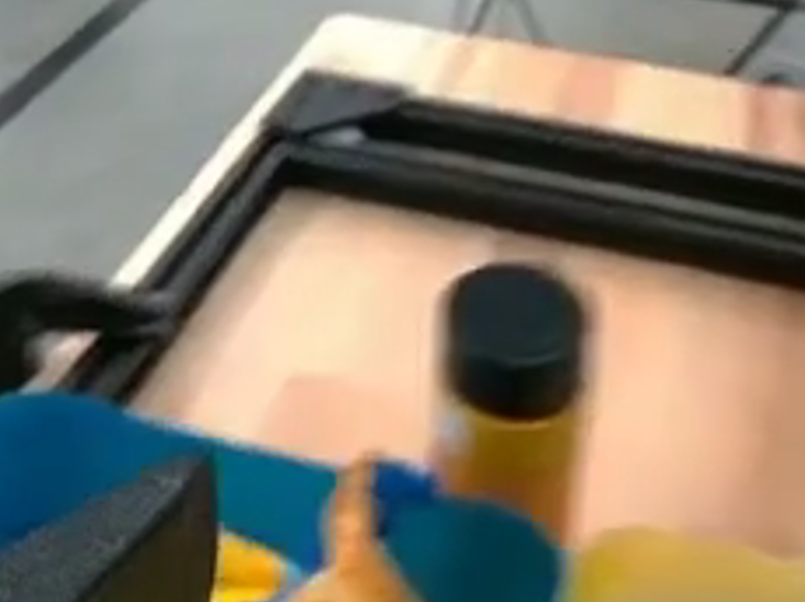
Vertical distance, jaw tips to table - 25.1 cm
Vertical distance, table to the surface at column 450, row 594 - 4.8 cm
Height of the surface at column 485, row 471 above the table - 7.5 cm
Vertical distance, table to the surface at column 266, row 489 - 6.4 cm
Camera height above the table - 34.2 cm
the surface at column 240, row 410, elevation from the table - 0.0 cm
